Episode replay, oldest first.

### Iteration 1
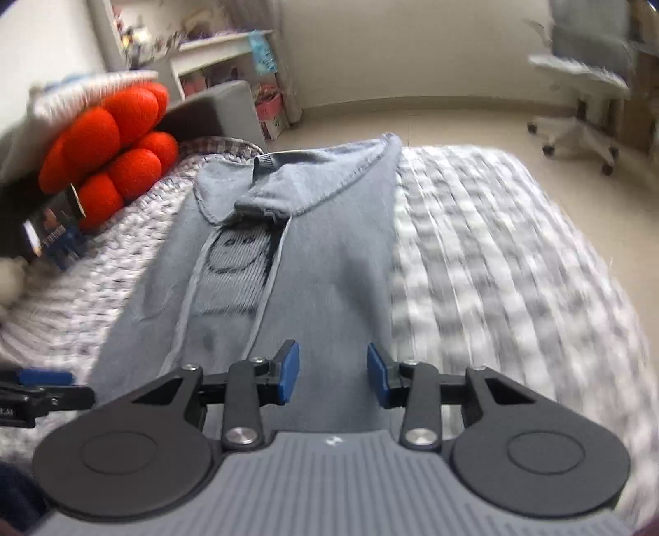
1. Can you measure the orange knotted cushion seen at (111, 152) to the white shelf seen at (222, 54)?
About 1.128 m
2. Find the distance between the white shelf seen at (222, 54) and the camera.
About 1.188 m
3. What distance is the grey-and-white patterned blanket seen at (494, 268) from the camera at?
About 0.210 m
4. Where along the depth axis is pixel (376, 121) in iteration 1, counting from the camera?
About 1.745 m
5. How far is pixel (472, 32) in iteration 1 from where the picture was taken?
About 1.332 m

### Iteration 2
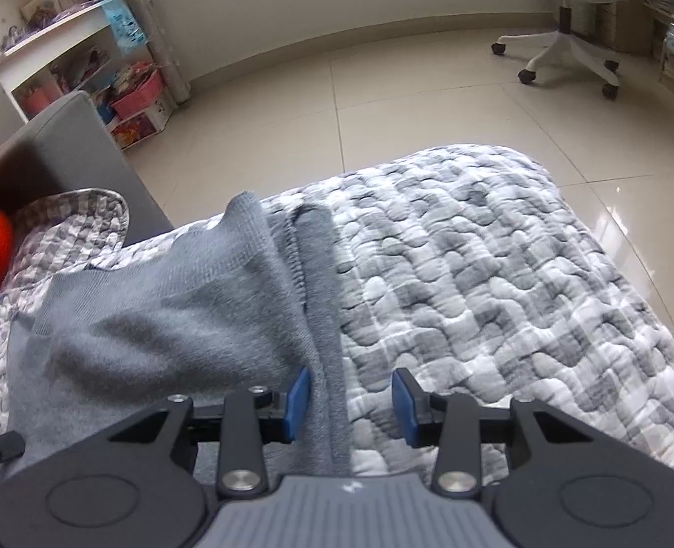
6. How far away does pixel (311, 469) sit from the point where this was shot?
About 0.138 m
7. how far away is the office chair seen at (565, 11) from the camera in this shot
About 0.931 m
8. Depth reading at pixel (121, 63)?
About 1.356 m
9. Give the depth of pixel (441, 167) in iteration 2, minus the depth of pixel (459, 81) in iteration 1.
-1.344 m
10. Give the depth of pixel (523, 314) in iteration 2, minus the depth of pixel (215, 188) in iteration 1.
-0.217 m
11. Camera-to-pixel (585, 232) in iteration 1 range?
About 0.741 m
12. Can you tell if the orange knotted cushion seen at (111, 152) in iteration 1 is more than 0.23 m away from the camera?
Yes
